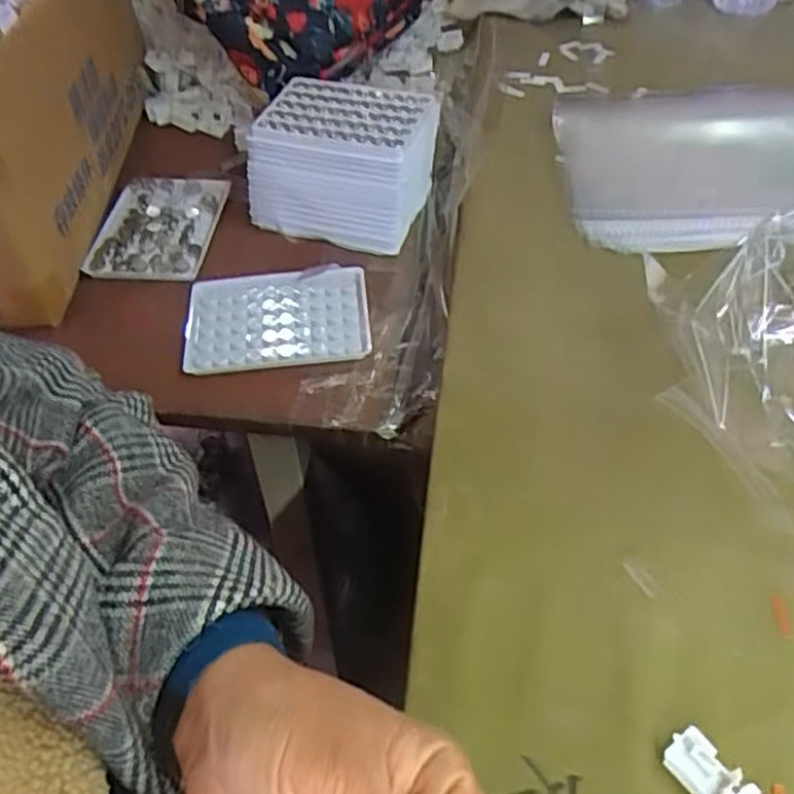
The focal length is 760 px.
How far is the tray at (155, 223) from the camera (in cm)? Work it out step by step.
Edges: (81, 271), (230, 182)
Physical size: about 14.2 cm
Size in pixels = sqrt((230 - 81)^2 + (271 - 182)^2) = 174 px
Distance from the camera = focal length * physical size / size in pixels = 760 * 14.2 / 174 = 62.0 cm
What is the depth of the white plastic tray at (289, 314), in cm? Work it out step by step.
Edges: (184, 329), (368, 310)
Physical size: about 13.4 cm
Size in pixels = sqrt((368 - 184)^2 + (329 - 310)^2) = 185 px
Distance from the camera = focal length * physical size / size in pixels = 760 * 13.4 / 185 = 55.0 cm
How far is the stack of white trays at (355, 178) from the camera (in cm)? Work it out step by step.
Edges: (247, 167), (433, 167)
Physical size: about 14.8 cm
Size in pixels = 433 - 247 = 186 px
Distance from the camera = focal length * physical size / size in pixels = 760 * 14.8 / 186 = 60.5 cm
